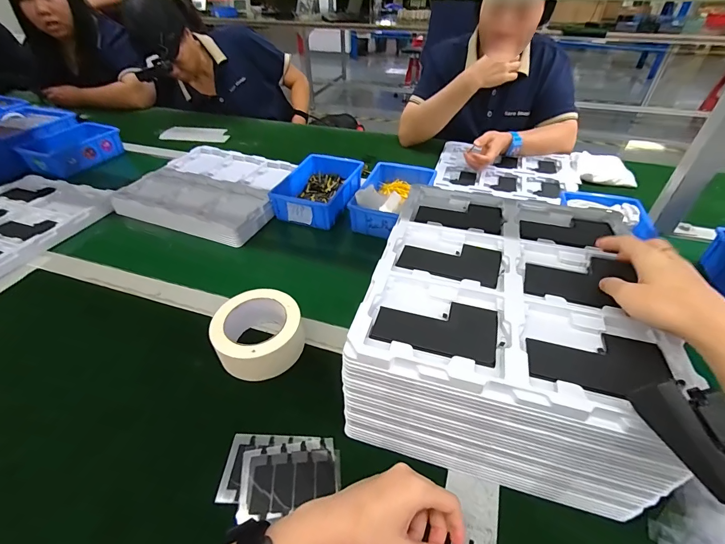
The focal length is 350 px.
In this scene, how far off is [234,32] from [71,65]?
0.688 m

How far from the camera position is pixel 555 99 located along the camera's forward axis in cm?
91.6

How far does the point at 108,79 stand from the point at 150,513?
59.46 inches

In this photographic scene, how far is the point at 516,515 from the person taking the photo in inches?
12.91

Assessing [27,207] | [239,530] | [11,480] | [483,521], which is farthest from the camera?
[27,207]

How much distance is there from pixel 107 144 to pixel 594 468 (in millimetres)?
1192

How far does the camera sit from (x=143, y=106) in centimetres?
126.4

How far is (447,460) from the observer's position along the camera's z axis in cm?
35.4

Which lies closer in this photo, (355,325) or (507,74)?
(355,325)

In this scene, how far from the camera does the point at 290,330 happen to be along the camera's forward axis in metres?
0.431

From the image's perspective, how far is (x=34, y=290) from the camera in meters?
0.577

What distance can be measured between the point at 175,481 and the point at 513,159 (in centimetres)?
92.9

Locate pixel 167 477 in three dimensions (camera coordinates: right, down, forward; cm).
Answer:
(-21.3, 22.5, 38.4)

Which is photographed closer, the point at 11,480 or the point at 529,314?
the point at 529,314

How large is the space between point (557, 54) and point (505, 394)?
969 mm

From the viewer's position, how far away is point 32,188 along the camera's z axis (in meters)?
0.835

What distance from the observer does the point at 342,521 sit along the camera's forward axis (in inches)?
10.72

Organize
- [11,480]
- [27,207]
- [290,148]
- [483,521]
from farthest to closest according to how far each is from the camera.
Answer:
[290,148], [27,207], [11,480], [483,521]

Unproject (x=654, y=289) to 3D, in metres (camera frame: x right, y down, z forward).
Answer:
(0.231, 0.014, 0.277)

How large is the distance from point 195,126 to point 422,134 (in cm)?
72.3

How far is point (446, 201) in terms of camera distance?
0.490 m

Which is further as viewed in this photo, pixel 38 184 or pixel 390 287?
pixel 38 184

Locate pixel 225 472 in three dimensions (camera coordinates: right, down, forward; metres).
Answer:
(-0.139, 0.203, 0.357)
